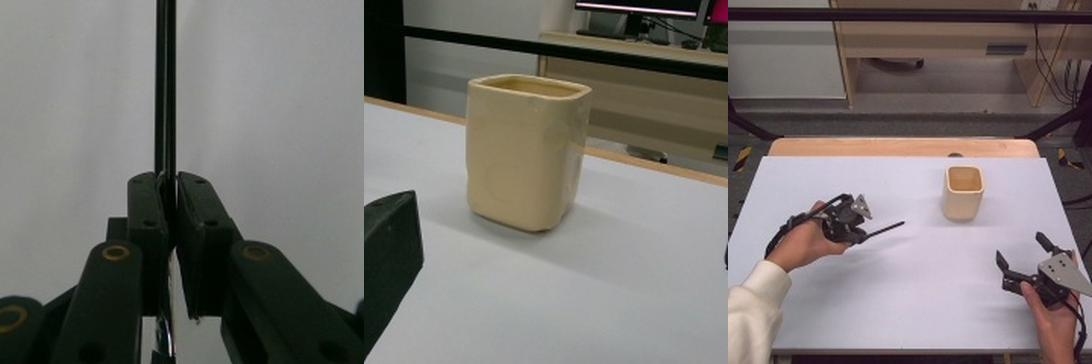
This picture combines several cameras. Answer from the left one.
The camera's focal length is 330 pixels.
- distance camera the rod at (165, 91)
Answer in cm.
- about 9.5 cm
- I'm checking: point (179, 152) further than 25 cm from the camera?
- no
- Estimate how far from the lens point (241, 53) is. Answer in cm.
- about 16.8 cm
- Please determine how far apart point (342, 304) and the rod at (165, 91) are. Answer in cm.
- about 12.4 cm
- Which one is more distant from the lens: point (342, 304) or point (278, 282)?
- point (342, 304)
